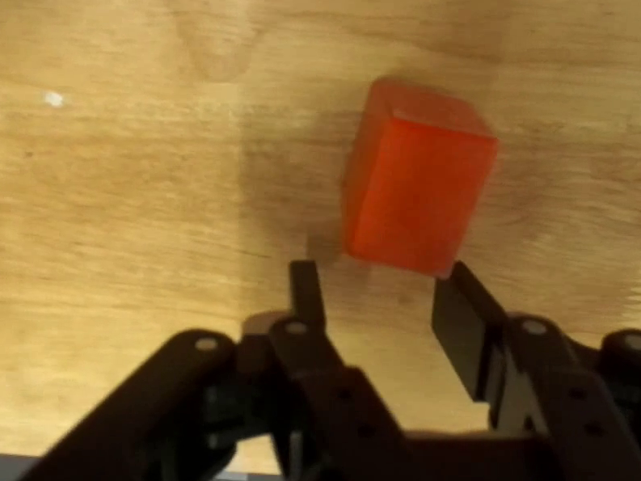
Question: is the spot at (27, 124) further away than 10 cm from cam
Return a boolean.
Answer: true

Question: I'd like to know the distance between the spot at (283, 115) and the spot at (381, 381). Roughly is fine.
Answer: 10 cm

Question: How far off is the spot at (381, 381) from whoever took this picture? Roughly is fine.
Answer: 21 cm

Question: Check which of the spot at (248, 199) and the spot at (130, 14) is farther from the camera.
Answer: the spot at (248, 199)

Question: What's the camera's distance to the spot at (490, 187)? Roughly is fine.
Answer: 18 cm

Question: Find the distance between the spot at (491, 196) and the camera. Roughly is fine.
Answer: 18 cm

Question: Say the depth of the spot at (283, 115). Roughly is fine.
Answer: 17 cm

